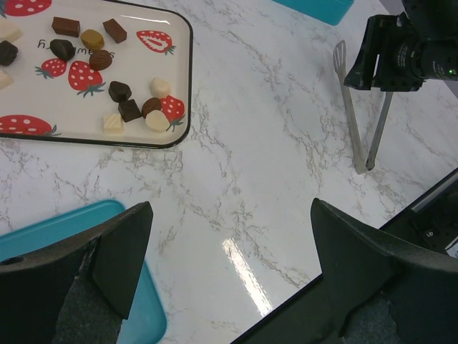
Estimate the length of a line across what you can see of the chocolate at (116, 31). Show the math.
Real span ≈ 3.9 cm
Endpoints: (107, 21), (124, 40)
Apparent span = √((124 − 107)² + (40 − 21)²) = 25 px
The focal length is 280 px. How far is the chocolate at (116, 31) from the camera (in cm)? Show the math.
Depth = focal length × real span / apparent span = 280 × 3.9 / 25 = 43.7 cm
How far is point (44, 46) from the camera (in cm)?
41.7
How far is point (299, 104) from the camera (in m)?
0.511
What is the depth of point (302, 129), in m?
0.493
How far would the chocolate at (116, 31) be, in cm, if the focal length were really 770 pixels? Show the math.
Depth = focal length × real span / apparent span = 770 × 3.9 / 25 = 120.1 cm
